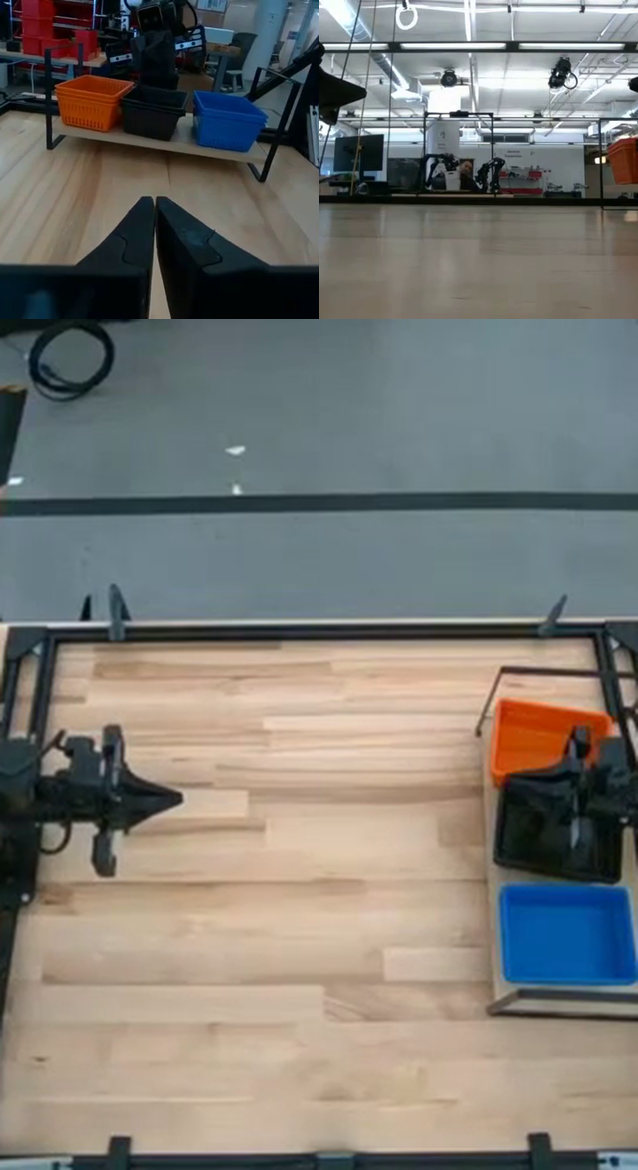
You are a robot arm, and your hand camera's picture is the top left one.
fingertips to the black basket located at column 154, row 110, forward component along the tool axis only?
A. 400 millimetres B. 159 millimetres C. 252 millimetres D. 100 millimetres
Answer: A
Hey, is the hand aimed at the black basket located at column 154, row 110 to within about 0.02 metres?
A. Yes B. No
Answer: B
